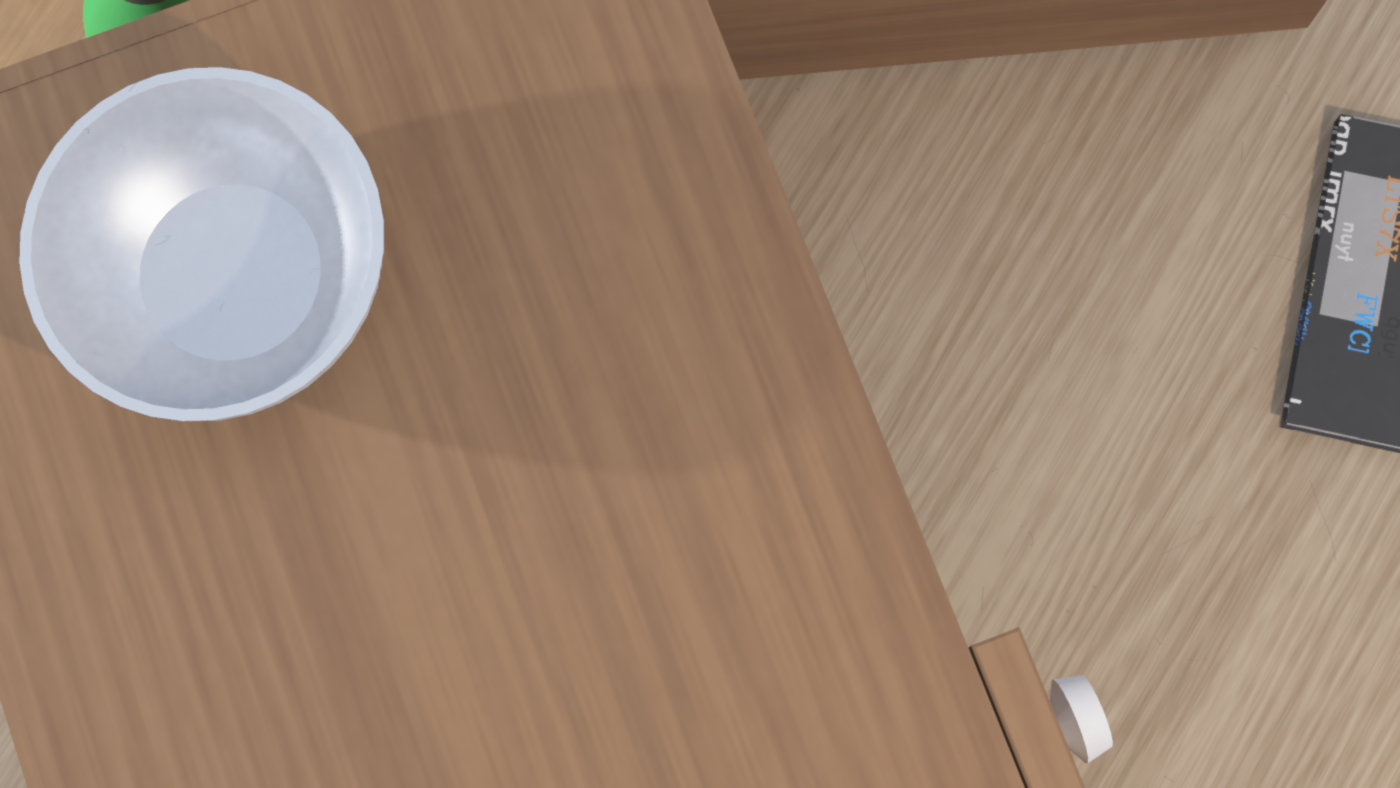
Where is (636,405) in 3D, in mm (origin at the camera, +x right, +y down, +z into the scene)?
(-17, 3, 588)

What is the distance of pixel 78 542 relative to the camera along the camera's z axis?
58.3 centimetres

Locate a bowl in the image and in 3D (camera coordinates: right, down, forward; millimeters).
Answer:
[202,244], at (-138, -41, 595)

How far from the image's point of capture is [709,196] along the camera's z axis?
599 mm

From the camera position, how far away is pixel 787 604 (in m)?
0.58

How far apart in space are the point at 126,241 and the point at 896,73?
0.34m

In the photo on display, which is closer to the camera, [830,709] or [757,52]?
[830,709]

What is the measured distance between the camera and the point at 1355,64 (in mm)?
820

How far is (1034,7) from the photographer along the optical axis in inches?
30.45

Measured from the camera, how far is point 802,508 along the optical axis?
22.88 inches

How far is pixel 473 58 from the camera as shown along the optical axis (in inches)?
23.95

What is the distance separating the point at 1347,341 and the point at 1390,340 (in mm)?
16

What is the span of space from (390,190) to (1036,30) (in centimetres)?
29.9

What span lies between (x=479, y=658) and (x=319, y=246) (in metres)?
0.12

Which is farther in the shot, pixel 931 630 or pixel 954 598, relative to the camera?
pixel 954 598

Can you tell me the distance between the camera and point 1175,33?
81.4cm

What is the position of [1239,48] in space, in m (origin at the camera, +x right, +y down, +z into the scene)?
(0.207, -0.132, 0.823)

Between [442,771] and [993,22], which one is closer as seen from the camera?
[442,771]
